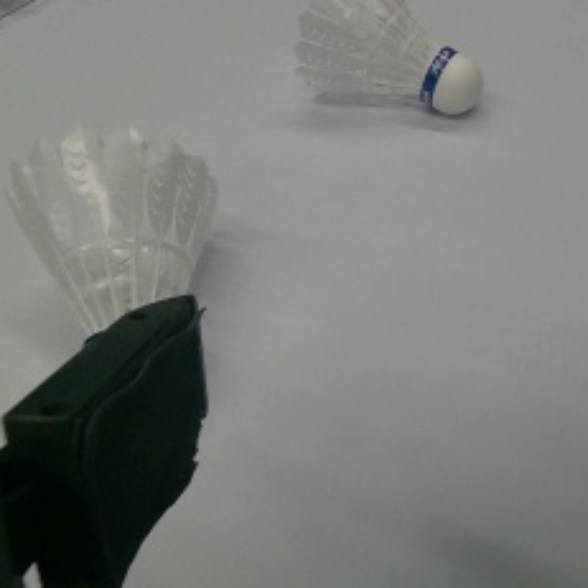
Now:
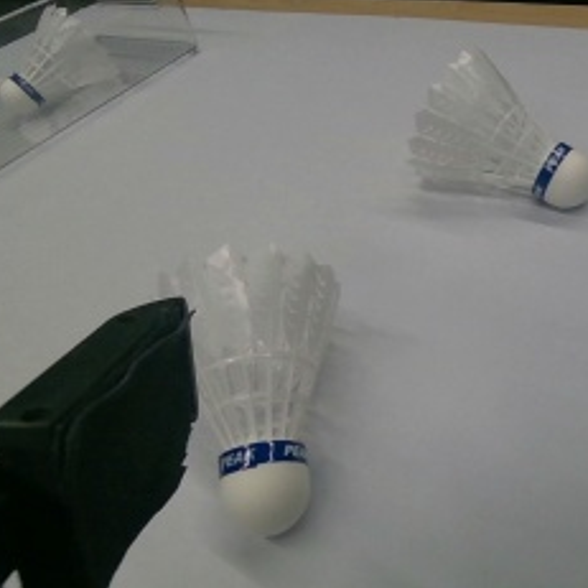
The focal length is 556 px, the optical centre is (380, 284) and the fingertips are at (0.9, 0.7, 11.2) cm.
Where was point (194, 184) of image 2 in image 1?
[76, 105]
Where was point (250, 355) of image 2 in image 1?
[111, 240]
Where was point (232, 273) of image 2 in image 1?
[88, 157]
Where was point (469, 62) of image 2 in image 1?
out of view
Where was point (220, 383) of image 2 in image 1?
[78, 269]
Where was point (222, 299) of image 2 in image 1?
[78, 183]
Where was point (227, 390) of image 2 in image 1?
[87, 276]
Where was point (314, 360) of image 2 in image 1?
[186, 250]
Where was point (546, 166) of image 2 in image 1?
[431, 70]
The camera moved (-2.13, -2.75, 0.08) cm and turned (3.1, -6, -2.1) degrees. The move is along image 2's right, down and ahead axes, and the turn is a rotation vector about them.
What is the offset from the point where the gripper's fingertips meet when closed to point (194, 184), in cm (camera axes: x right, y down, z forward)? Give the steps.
In image 1: (76, 105)
Lens distortion: small
Without the rotation = (76, 105) rotated by (-3.1, 6, 2.1) degrees = (157, 136)
Shift in y = 136 − 184 = -48 px
Pixels from centre = 136 − 284 = -148 px
Depth = (focal length × move down − pixels from centre × move ahead) ÷ shift = (556 × (-2.75) − (-148) × 0.08) ÷ (-48) = (-1529 − (-11.84)) ÷ (-48) = -1517.16 ÷ (-48) = 31.6 cm
Right of the camera = (x − centre x) × depth ÷ focal length = (194 − 380) × 31.6 ÷ 556 = -10.6 cm
Down from the camera = (y − centre y) × depth ÷ focal length = (184 − 284) × 31.6 ÷ 556 = -5.7 cm
From the fingertips = (right, down, depth) − fingertips = (-10.6, -5.7, 31.6) − (0.9, 0.7, 11.2) = (-11.5, -6.4, 20.4) cm
Would closing now pinch that exact spot? no
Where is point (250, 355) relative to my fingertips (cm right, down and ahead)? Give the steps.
In image 1: (111, 240)
Lens distortion: small
Without the rotation = (111, 240) rotated by (-3.1, 6, 2.1) degrees = (181, 263)
Shift in y = 263 − 355 = -92 px
Pixels from centre = 263 − 284 = -21 px
Depth = (focal length × move down − pixels from centre × move ahead) ÷ shift = (556 × (-2.75) − (-21) × 0.08) ÷ (-92) = (-1529 − (-1.68)) ÷ (-92) = -1527.32 ÷ (-92) = 16.6 cm
Right of the camera = (x − centre x) × depth ÷ focal length = (250 − 380) × 16.6 ÷ 556 = -3.9 cm
Down from the camera = (y − centre y) × depth ÷ focal length = (355 − 284) × 16.6 ÷ 556 = 2.1 cm
From the fingertips = (right, down, depth) − fingertips = (-3.9, 2.1, 16.6) − (0.9, 0.7, 11.2) = (-4.8, 1.4, 5.4) cm
Would closing now pinch that exact spot? no
